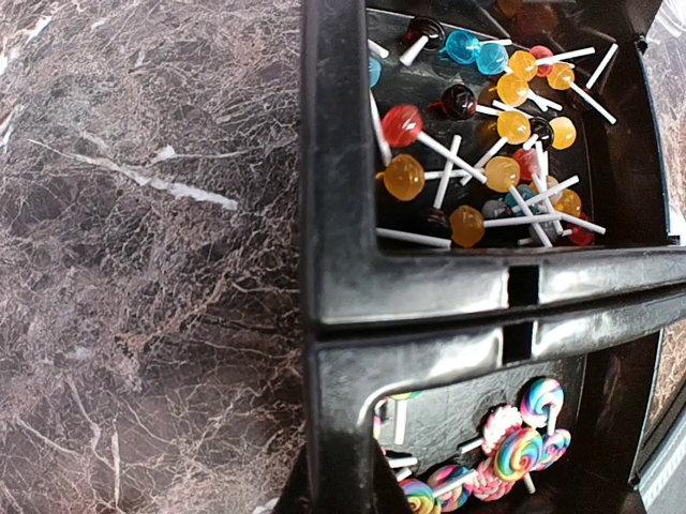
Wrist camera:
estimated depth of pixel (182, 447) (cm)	15
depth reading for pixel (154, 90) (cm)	15
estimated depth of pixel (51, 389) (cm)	13
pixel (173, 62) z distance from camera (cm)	15
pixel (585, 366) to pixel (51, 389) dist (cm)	26
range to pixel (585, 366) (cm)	15
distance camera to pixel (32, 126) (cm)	13
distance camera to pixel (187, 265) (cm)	15
